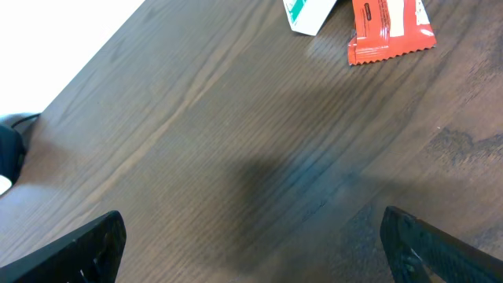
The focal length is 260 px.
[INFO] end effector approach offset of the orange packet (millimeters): 110
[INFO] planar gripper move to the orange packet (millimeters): 92 to the right / 72 up
